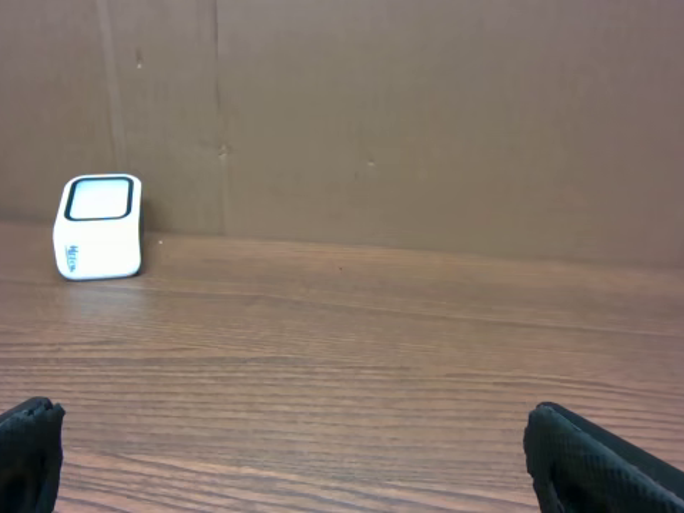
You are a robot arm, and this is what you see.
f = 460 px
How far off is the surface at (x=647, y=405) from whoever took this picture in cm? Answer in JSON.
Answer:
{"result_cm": 39.1}
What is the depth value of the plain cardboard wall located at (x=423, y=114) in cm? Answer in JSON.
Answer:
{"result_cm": 56.2}
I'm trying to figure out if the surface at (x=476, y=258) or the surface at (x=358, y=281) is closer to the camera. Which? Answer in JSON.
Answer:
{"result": "surface at (x=358, y=281)"}
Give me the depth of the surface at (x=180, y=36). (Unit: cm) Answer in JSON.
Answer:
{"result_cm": 53.1}
